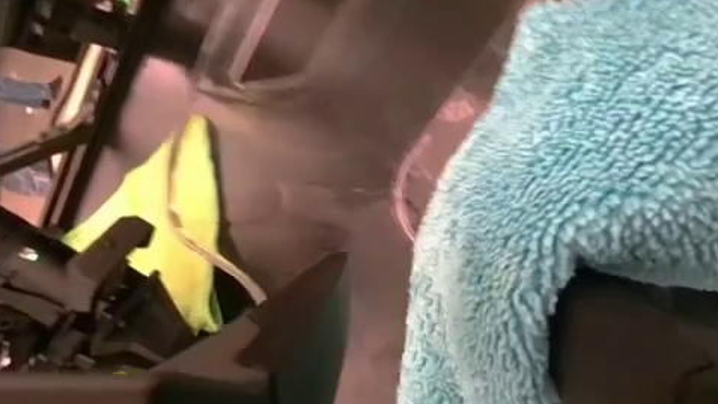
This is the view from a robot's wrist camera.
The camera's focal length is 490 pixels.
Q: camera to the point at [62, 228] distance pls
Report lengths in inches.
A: I'd say 26.3 in.
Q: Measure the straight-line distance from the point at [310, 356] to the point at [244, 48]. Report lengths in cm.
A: roughly 34.8 cm
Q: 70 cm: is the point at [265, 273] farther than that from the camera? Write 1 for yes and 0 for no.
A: 0
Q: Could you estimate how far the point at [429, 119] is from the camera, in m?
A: The camera is 0.238 m from the point at [429, 119].
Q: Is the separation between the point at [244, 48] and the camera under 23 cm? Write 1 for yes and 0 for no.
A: 0
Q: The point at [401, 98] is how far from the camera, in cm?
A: About 25.4 cm from the camera.
